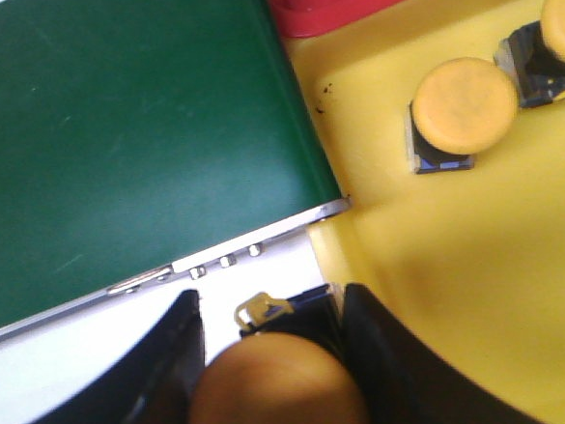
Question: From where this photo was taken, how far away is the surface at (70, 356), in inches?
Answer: 11.2

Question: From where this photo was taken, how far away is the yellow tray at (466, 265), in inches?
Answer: 10.0

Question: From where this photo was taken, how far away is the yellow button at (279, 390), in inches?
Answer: 3.5

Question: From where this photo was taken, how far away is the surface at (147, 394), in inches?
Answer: 2.8

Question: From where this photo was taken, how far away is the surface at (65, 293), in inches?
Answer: 8.4

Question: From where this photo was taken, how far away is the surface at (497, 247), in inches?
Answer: 10.0

